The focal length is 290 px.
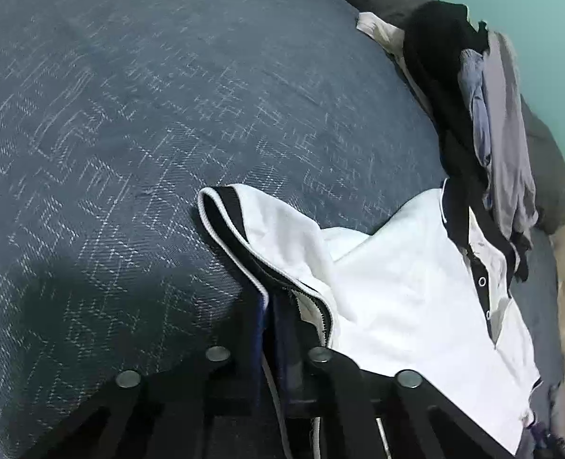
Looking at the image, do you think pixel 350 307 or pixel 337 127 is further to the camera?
pixel 337 127

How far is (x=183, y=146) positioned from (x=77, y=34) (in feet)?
0.39

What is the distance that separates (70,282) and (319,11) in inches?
19.26

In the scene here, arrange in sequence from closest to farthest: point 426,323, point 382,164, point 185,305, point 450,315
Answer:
point 185,305 < point 426,323 < point 450,315 < point 382,164

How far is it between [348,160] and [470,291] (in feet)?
0.66

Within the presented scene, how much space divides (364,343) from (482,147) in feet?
1.44

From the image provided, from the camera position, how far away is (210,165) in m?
0.14

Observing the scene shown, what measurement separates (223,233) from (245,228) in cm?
1.1

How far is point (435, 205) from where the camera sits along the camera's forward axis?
0.28 meters

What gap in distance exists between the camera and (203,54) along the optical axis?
17.8 cm

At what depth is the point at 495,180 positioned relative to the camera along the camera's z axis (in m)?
0.41

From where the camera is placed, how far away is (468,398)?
19.5 centimetres

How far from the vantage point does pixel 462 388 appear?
0.19 m

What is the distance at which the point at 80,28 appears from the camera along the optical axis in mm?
124

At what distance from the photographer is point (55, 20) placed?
0.11 m

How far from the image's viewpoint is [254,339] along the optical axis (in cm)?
9.0

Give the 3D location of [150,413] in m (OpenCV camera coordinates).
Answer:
(-0.035, 0.051, 0.061)

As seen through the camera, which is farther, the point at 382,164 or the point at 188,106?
the point at 382,164

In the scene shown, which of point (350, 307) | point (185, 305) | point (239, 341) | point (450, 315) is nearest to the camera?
point (239, 341)

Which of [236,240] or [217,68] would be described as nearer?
[236,240]

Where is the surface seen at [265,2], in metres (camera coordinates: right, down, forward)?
(-0.017, -0.286, 0.281)

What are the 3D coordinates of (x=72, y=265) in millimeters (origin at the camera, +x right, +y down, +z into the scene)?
(-81, 15, 90)

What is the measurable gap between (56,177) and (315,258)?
0.407ft
